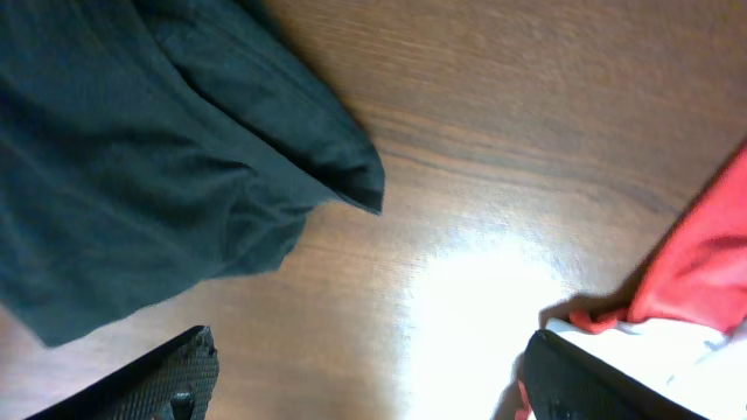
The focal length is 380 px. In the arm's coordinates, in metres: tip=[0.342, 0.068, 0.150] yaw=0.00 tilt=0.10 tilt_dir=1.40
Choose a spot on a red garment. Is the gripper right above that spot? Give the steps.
Red garment: pixel (693, 286)
Where the gripper would land: (367, 180)
Error right in the image ≈ 0.226 m
Error up in the image ≈ -0.071 m
Image right, in the arm's axes = (cos(yaw), sin(yaw)) = (cos(0.00), sin(0.00)) = (1.000, 0.000)
Image up, in the arm's axes = (-sin(yaw), cos(yaw)) = (0.000, 1.000)
Move = error right * image right + error up * image up = 0.226 * (1.000, 0.000) + (-0.071) * (0.000, 1.000) = (0.226, -0.071) m
Target = tip + move = (0.342, 0.068) + (0.226, -0.071) = (0.568, -0.003) m
Length of the move = sqrt(0.226^2 + (-0.071)^2) = 0.237 m
Lined up (within 0.02 m)? 0.237 >= 0.02, so no
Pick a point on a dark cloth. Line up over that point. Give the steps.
Dark cloth: pixel (180, 140)
Where the gripper would land: (367, 180)
Error right in the image ≈ -0.120 m
Error up in the image ≈ 0.026 m
Image right, in the arm's axes = (cos(yaw), sin(yaw)) = (cos(0.00), sin(0.00)) = (1.000, 0.000)
Image up, in the arm's axes = (-sin(yaw), cos(yaw)) = (0.000, 1.000)
Move = error right * image right + error up * image up = -0.120 * (1.000, 0.000) + 0.026 * (0.000, 1.000) = (-0.120, 0.026) m
Target = tip + move = (0.342, 0.068) + (-0.120, 0.026) = (0.222, 0.094) m
Length of the move = sqrt((-0.120)^2 + 0.026^2) = 0.123 m
Lined up before the move (within 0.02 m)? 0.123 >= 0.02, so no
